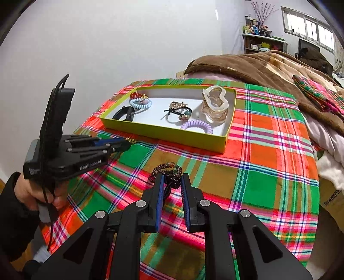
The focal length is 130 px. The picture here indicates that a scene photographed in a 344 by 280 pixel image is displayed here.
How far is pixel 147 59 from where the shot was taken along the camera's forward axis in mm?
892

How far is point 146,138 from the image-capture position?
234 millimetres

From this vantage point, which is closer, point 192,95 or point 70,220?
point 70,220

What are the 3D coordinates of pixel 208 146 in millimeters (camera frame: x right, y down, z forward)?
(51, 2, 178)

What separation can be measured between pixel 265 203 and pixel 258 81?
1.326 feet

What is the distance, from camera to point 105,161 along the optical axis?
0.527 feet

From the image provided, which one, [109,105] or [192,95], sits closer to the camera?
[192,95]

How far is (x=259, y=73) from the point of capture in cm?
38.2

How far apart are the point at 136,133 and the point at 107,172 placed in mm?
90

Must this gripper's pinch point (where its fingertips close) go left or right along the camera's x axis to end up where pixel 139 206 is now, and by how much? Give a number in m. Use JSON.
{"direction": "left", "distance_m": 0.021}

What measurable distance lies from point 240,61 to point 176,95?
362mm

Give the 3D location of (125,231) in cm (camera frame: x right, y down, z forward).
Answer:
(-2.4, 4.4, 5.4)

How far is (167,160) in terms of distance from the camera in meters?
0.190

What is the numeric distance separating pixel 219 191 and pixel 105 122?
266mm

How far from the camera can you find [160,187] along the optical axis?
9.7 centimetres

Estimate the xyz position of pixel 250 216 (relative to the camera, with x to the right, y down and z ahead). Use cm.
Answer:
(4.7, 4.3, 5.9)

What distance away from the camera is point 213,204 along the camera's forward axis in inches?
2.94

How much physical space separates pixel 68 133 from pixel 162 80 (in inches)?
32.53

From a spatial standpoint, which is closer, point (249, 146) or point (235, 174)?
point (235, 174)

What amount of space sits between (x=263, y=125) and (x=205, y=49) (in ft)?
4.616

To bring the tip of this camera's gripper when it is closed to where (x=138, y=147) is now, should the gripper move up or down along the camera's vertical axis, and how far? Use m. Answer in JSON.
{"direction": "up", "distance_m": 0.032}

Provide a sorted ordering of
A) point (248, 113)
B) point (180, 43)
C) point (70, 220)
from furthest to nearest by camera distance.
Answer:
point (180, 43) → point (248, 113) → point (70, 220)

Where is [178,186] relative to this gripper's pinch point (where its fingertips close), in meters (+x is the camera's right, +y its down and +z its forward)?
(0.006, 0.006, 0.001)

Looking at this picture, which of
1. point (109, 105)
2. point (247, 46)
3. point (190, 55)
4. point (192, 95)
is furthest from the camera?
point (247, 46)

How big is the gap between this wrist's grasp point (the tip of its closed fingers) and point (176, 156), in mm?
65

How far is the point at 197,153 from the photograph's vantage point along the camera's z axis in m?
0.186

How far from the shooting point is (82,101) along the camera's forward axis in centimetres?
74.8
